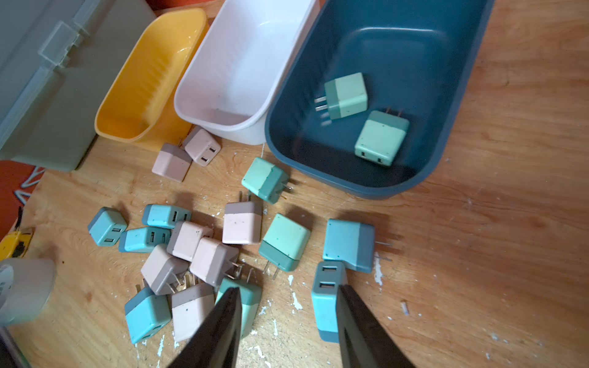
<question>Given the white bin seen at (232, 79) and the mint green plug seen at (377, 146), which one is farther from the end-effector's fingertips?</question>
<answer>the white bin</answer>
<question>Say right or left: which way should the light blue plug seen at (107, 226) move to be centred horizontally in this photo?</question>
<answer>right</answer>
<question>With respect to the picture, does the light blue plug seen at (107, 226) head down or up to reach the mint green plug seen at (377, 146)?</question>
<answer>up</answer>
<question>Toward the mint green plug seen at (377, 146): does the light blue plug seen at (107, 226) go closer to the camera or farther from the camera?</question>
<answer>closer</answer>
